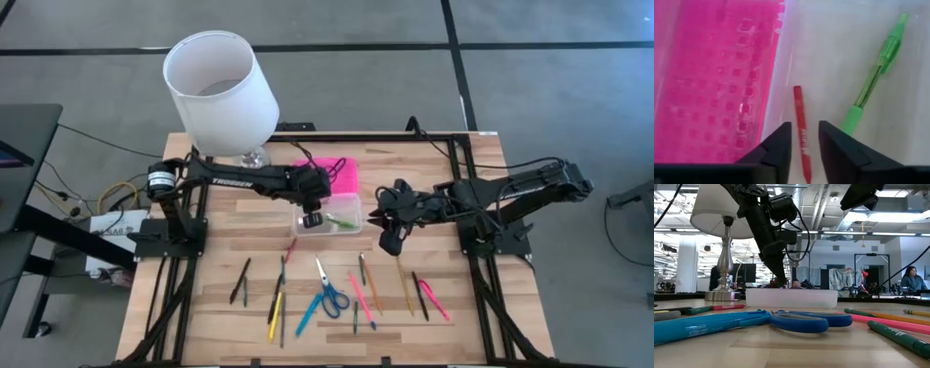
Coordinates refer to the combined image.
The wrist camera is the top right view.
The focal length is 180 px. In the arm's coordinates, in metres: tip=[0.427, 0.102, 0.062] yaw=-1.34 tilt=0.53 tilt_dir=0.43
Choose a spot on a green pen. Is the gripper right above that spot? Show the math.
Green pen: at (875, 80)
Going straight down, the gripper lands at: (808, 130)
Gap right in the picture ≈ 0.062 m
Gap up in the picture ≈ 0.044 m
Picture right, in the arm's axes = (cos(yaw), sin(yaw)) = (cos(-1.34), sin(-1.34)) = (0.229, -0.973)
Picture up, in the arm's axes = (-sin(yaw), cos(yaw)) = (0.973, 0.229)
Move = gap right × picture right + gap up × picture up = 0.062 × (0.229, -0.973) + 0.044 × (0.973, 0.229) = (0.057, -0.050) m
Target = tip + move = (0.427, 0.102) + (0.057, -0.050) = (0.484, 0.052) m
Distance to move = √(0.057² + (-0.050)²) = 0.076 m
Lined up (within 0.02 m)? 0.076 ≥ 0.02, so no
